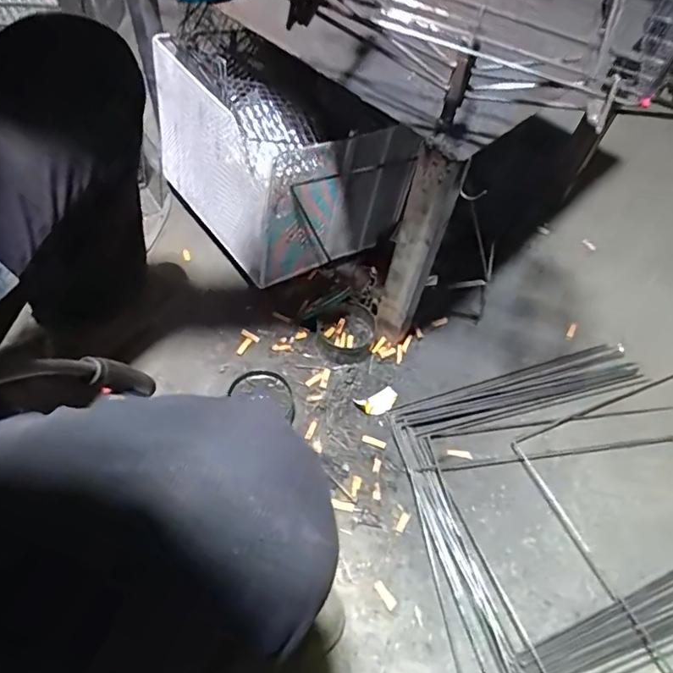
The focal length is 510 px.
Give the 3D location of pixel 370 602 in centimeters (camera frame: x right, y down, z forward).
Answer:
(4.2, 32.9, 61.9)

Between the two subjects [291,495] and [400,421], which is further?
[400,421]

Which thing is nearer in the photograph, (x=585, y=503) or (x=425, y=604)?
(x=425, y=604)

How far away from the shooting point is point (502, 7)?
402 millimetres

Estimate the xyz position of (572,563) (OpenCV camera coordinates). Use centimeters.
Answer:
(31.0, 29.8, 65.4)

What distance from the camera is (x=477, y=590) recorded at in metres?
0.619

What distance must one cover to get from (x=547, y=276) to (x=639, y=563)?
1.580ft

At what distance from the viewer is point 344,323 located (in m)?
0.845

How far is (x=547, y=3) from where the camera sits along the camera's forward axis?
38.3 centimetres

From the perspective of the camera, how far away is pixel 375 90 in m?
0.571

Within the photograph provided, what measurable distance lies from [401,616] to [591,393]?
46.0 cm

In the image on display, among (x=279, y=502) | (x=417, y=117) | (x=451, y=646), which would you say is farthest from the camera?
(x=451, y=646)

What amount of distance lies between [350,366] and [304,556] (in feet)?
1.967

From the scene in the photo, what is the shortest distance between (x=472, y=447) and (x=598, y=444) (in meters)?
0.193

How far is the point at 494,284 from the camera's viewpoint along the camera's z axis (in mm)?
920

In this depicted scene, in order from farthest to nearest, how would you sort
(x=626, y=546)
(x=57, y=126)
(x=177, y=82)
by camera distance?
(x=177, y=82) > (x=626, y=546) > (x=57, y=126)

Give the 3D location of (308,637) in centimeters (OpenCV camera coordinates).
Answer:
(-3.1, 33.4, 55.7)

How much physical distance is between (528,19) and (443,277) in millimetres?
491

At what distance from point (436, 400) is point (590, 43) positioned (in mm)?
499

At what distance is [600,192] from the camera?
3.820 feet

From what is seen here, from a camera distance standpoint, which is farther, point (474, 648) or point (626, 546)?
point (626, 546)

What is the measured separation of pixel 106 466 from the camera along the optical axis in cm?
20.8

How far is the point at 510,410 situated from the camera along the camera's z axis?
785 mm
